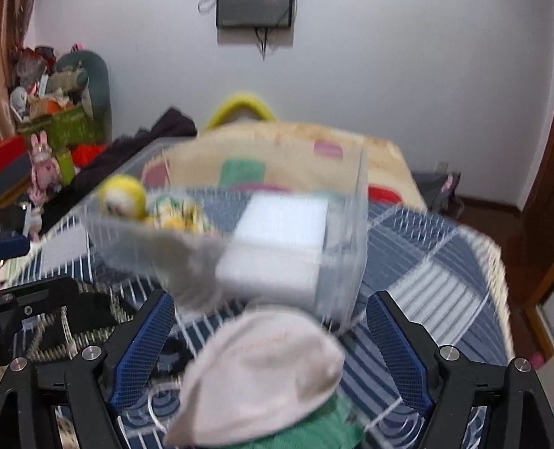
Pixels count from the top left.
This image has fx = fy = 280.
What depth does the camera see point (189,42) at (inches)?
Around 51.6 in

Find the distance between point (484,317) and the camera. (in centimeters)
Around 18.7 cm

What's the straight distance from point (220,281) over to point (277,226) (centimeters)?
Around 7.1 cm

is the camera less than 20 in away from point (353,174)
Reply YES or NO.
YES

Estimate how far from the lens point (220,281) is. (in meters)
Around 0.215 m

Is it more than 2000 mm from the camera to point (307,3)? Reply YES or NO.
NO

